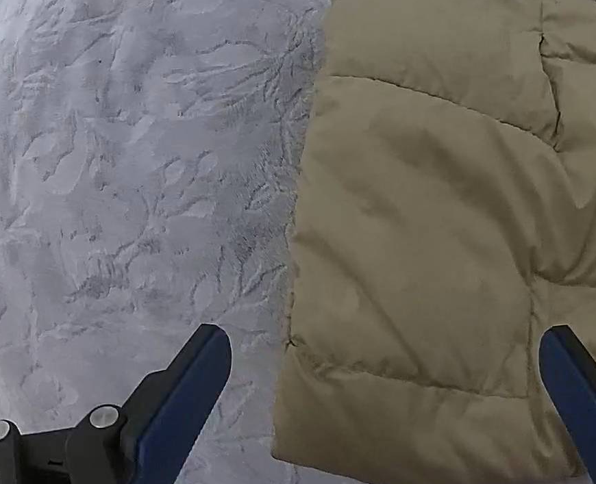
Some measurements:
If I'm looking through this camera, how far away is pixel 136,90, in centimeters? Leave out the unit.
24.7
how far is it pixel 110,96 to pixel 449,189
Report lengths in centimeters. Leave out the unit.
21.8
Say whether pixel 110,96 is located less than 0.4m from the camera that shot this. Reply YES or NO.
YES
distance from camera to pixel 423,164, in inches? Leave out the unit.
6.3
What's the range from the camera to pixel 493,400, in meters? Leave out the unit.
0.149
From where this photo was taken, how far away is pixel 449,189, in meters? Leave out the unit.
0.158
